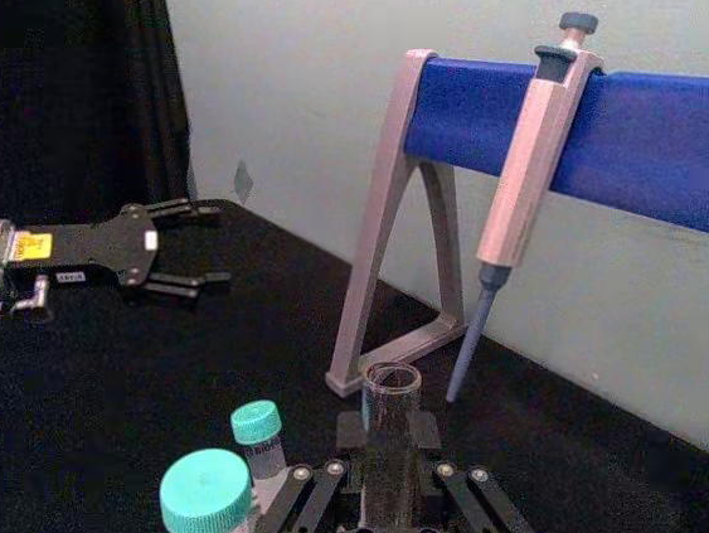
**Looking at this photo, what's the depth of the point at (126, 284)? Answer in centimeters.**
Approx. 35.0 centimeters

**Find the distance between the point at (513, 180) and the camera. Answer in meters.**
Approx. 0.268 meters

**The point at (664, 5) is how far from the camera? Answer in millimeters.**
Approx. 320 millimeters

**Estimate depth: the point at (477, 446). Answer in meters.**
Approx. 0.373 meters

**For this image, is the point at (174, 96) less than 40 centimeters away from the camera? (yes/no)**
No

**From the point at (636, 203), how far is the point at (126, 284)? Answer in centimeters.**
Approx. 32.4 centimeters

